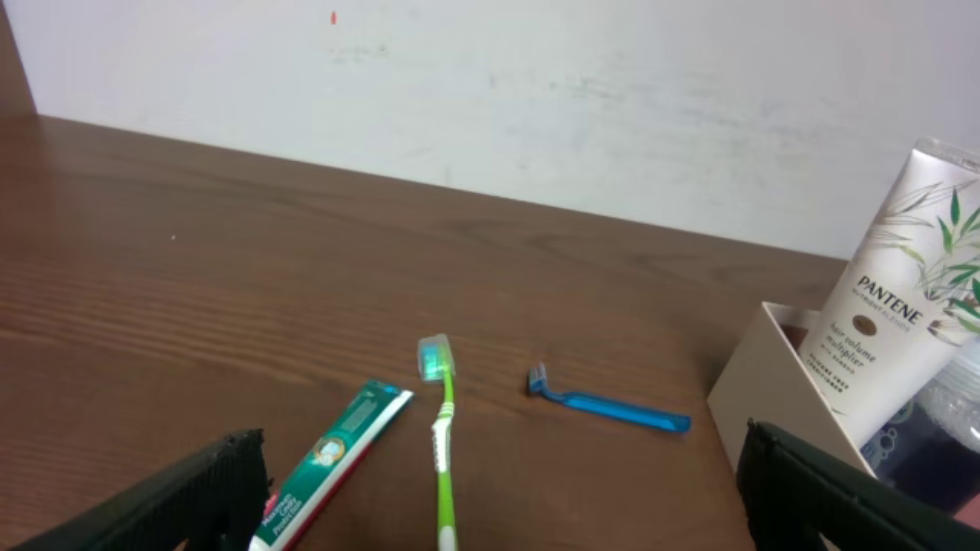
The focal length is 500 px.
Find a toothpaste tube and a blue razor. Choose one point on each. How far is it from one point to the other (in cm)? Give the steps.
Toothpaste tube: pixel (314, 481), depth ~ 24.2 cm
Blue razor: pixel (645, 415), depth ~ 33.3 cm
Offset across the image ~ 18.9 cm
Depth offset = 33.3 - 24.2 = 9.1 cm
Total distance = sqrt(offset across the image**2 + depth offset**2) = sqrt(18.9**2 + 9.1**2) = 21.0 cm
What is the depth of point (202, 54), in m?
0.54
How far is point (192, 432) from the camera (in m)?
0.27
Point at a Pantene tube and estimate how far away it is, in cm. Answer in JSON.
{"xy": [899, 319], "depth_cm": 22.7}
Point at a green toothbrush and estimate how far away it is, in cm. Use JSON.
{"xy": [437, 368], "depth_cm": 33.4}
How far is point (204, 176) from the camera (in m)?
0.53
